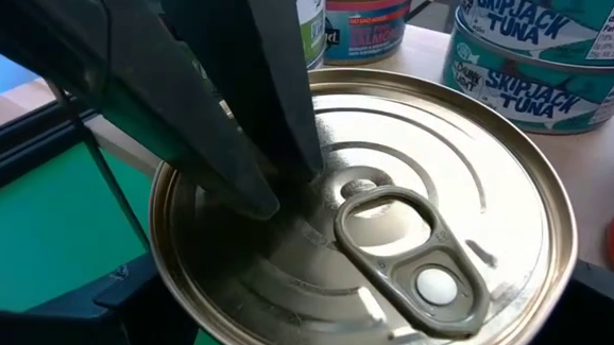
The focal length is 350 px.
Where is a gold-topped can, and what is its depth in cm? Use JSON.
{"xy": [457, 173], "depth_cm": 8.4}
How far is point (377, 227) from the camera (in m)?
0.075
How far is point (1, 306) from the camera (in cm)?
26.4
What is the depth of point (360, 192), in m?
0.080
